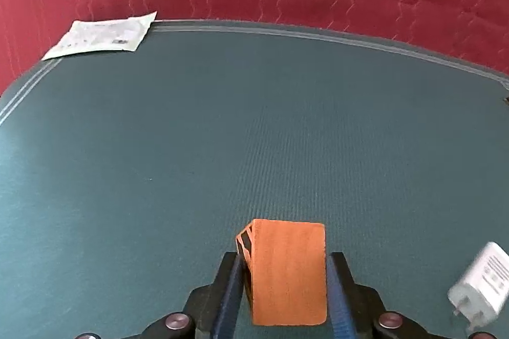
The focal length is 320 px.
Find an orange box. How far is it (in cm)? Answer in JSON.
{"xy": [288, 272], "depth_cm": 11.4}
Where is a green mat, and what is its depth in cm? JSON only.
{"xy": [132, 177], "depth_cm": 19.2}
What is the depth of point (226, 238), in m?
0.171
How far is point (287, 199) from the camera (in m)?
0.195
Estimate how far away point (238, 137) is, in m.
0.229
